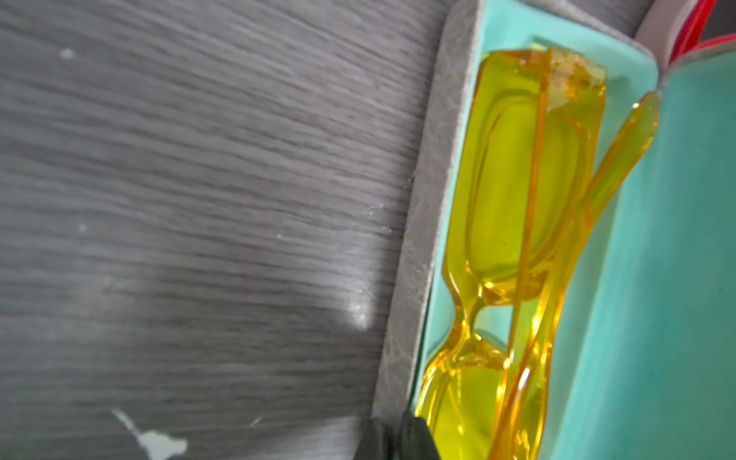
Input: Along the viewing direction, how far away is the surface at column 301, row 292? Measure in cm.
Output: About 8.7 centimetres
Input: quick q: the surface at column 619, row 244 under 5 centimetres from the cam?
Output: No
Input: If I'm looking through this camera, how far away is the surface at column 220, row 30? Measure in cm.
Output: About 7.1 centimetres
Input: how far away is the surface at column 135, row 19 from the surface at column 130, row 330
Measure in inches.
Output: About 2.2 inches
